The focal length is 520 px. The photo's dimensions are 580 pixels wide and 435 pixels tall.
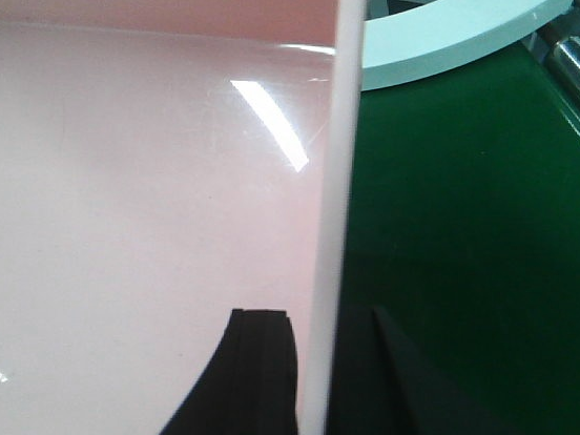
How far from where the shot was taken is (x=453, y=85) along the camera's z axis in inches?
14.85

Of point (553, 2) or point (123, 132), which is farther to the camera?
point (553, 2)

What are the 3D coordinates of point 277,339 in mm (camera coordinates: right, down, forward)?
(-2, 22, 96)

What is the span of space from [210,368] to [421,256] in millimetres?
268

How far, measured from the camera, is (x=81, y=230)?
207 mm

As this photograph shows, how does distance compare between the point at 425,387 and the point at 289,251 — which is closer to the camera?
the point at 425,387

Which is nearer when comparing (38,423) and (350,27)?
(350,27)

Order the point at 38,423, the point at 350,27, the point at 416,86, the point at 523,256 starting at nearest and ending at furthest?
1. the point at 350,27
2. the point at 38,423
3. the point at 523,256
4. the point at 416,86

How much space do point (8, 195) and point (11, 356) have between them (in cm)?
6.2

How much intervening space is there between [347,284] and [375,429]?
28.5 cm

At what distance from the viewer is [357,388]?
0.281 feet

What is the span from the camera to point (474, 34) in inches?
14.10

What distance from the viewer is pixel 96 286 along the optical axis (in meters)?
0.204

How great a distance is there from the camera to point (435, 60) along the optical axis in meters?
0.368

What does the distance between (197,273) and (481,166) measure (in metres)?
0.230

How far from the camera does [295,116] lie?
21.0 cm

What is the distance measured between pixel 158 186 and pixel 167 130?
0.073ft

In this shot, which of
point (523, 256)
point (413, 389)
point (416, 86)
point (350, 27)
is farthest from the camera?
point (416, 86)

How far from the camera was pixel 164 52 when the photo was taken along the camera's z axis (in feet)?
0.690

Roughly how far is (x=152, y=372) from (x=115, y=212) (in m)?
0.063

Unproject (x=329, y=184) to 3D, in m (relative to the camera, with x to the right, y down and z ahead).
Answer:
(0.009, -0.007, 0.111)

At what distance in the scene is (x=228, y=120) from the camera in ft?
0.678

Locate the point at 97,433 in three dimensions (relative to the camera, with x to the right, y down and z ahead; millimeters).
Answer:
(-71, 80, 198)
